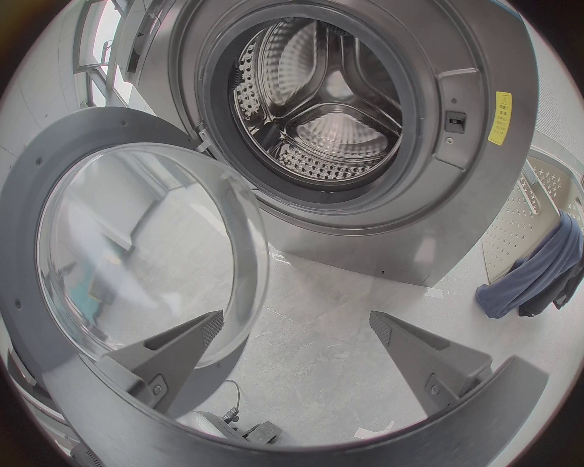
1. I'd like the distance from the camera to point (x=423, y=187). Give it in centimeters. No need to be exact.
16 centimeters
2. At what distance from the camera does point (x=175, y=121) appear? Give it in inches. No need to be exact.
9 inches
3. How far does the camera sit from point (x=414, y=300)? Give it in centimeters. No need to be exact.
38 centimeters
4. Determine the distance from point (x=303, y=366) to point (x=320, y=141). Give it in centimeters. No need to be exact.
71 centimeters
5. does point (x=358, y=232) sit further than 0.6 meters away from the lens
no
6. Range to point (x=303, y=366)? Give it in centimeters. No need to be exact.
40 centimeters
